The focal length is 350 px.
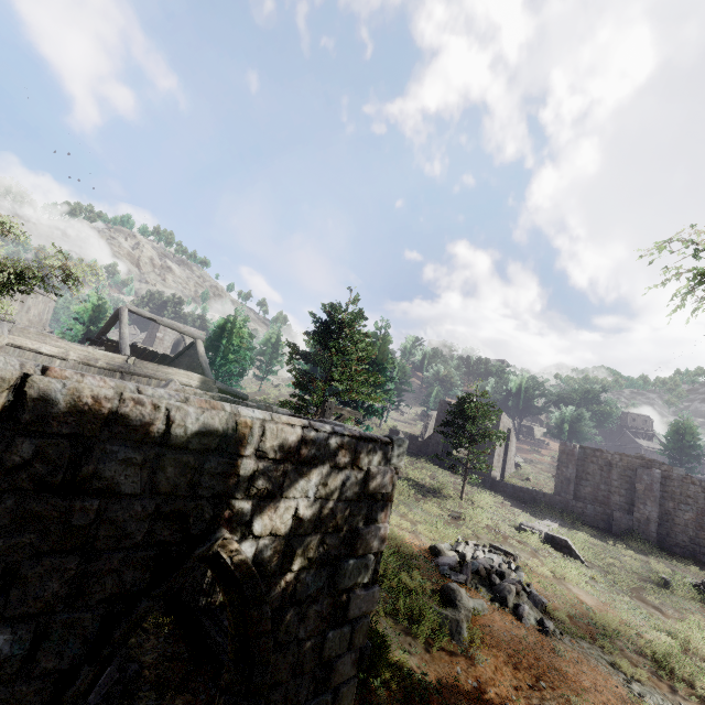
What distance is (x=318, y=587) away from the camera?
4504 millimetres

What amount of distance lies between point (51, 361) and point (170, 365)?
10397 mm

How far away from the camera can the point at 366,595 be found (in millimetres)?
5121

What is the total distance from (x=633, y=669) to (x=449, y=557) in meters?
5.59

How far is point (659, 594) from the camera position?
1727 centimetres

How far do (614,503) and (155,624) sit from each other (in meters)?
30.7

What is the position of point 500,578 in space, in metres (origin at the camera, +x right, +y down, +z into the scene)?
(5.30, 8.09, 12.60)

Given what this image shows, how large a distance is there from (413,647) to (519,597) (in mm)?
6106

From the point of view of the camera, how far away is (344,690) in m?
4.84

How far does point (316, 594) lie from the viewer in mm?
4480

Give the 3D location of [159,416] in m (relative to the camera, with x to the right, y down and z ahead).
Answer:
(-1.66, 0.55, 3.04)

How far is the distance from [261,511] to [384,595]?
8.06 m

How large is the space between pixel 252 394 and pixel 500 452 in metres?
35.1

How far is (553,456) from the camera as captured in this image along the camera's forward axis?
54.3 metres

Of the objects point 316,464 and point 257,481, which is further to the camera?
point 316,464

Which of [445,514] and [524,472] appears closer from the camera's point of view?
[445,514]

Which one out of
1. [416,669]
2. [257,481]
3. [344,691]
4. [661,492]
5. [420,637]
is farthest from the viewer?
[661,492]

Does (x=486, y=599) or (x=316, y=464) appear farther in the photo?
(x=486, y=599)

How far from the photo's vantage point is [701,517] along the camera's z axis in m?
23.3

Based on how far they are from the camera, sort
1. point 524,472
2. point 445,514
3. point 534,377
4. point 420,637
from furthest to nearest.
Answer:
point 534,377
point 524,472
point 445,514
point 420,637

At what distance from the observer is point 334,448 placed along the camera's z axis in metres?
4.61

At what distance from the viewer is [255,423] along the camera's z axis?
3727 millimetres

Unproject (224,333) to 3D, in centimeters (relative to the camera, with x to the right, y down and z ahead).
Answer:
(-1167, -175, 3206)
